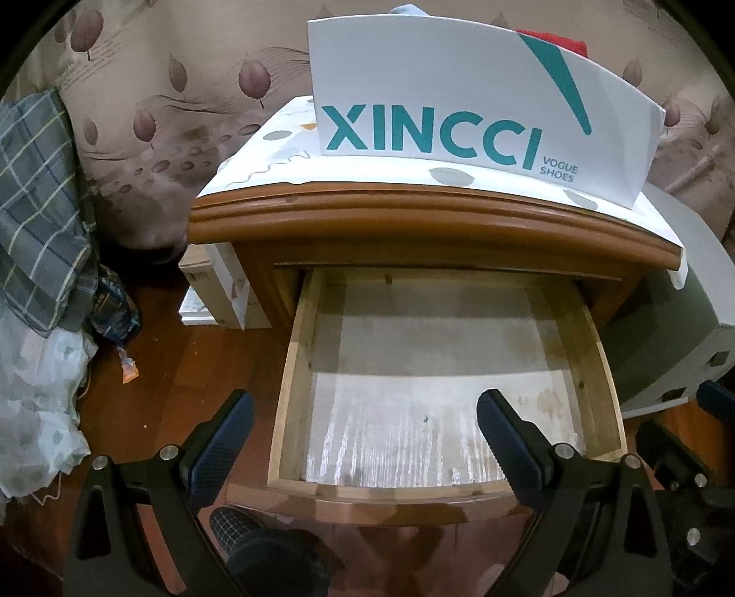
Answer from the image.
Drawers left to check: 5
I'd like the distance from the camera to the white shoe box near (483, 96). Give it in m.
0.136 m
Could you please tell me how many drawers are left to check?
There are 5 drawers left to check.
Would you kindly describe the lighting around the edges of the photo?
Dim, with dark corners.
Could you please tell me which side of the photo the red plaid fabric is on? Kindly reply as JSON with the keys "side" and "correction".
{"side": "left", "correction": "The plaid fabric is grey-blue, not red."}
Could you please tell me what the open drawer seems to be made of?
The open drawer seems to be made of wood.
